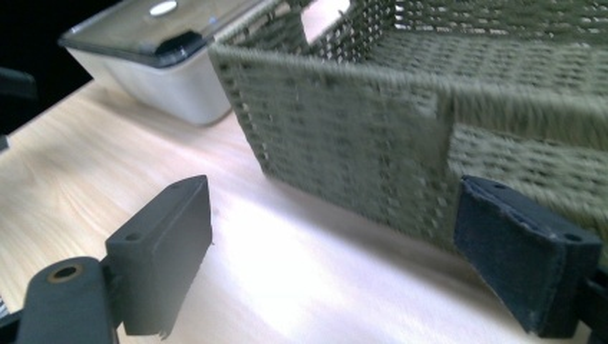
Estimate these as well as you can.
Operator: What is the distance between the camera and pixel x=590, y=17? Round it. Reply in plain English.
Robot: The range from the camera to pixel x=590, y=17 is 27 centimeters.
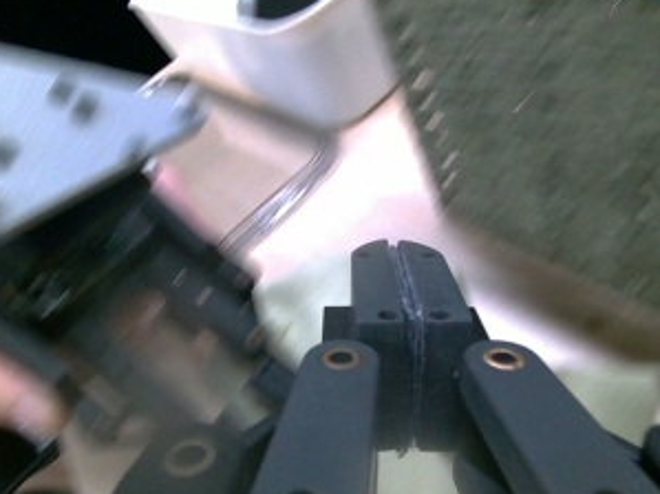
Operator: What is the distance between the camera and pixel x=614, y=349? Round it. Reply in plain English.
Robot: The range from the camera to pixel x=614, y=349 is 15 centimeters.
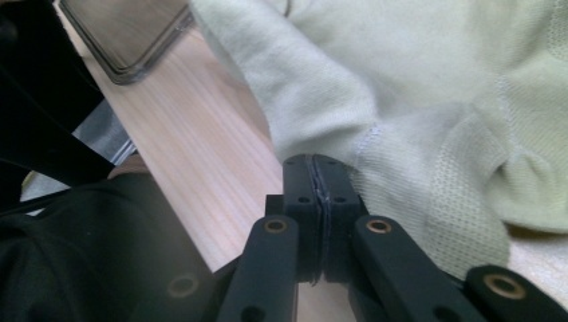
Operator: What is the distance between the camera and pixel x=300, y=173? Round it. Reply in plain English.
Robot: The range from the camera to pixel x=300, y=173 is 9 centimeters.
